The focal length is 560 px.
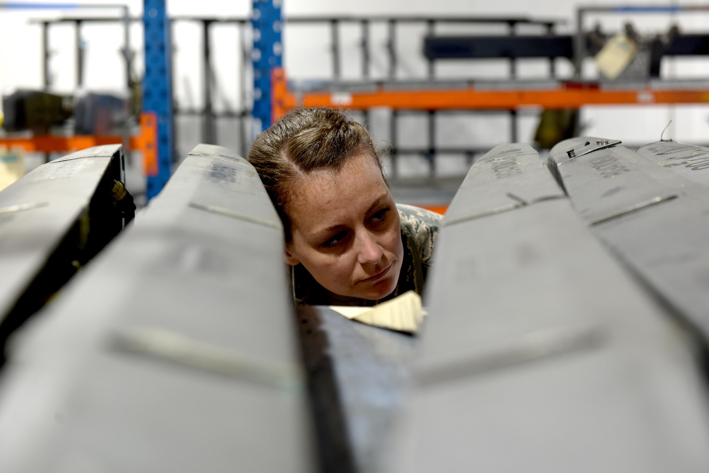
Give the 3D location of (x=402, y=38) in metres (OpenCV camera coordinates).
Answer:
(0.38, -1.58, 4.45)

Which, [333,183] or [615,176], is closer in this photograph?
[615,176]

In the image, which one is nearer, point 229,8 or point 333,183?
point 333,183

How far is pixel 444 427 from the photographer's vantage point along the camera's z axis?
22cm

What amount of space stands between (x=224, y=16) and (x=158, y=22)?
102 inches

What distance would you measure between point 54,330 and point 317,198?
552mm

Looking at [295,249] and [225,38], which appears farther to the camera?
[225,38]

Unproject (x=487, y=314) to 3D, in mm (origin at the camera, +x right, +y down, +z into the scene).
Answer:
(64, 37, 268)

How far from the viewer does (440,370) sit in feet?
0.79

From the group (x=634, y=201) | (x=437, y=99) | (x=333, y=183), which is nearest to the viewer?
(x=634, y=201)

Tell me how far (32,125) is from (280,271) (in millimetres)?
2541

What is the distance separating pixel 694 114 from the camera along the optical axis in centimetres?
456

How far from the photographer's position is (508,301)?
0.27 m

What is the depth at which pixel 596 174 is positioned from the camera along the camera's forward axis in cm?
50

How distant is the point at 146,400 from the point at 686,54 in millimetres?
3225

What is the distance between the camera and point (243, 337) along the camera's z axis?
0.85 feet

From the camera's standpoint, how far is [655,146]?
26.7 inches

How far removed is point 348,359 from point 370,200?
0.43 m

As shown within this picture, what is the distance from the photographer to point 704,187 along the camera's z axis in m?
0.43

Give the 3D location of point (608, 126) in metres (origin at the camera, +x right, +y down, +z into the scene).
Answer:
(2.03, -0.88, 4.46)

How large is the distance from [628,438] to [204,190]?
0.33 meters

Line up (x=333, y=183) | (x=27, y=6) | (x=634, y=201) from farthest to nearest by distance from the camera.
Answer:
(x=27, y=6) → (x=333, y=183) → (x=634, y=201)

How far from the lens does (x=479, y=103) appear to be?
2035 millimetres
